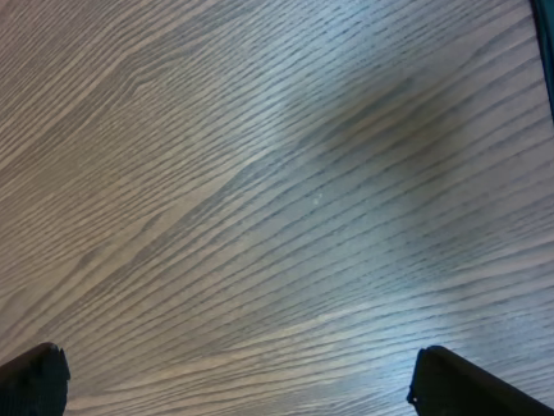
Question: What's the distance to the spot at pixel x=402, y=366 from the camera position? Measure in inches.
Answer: That's 11.8 inches.

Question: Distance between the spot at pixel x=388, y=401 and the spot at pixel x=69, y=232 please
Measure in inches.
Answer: Approximately 11.0 inches.

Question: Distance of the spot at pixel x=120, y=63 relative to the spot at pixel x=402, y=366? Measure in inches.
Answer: approx 11.3 inches

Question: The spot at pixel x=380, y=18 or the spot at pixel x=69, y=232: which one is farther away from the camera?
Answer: The spot at pixel x=69, y=232 is further away.

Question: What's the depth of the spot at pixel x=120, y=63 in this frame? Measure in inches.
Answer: Roughly 10.7 inches from the viewpoint.

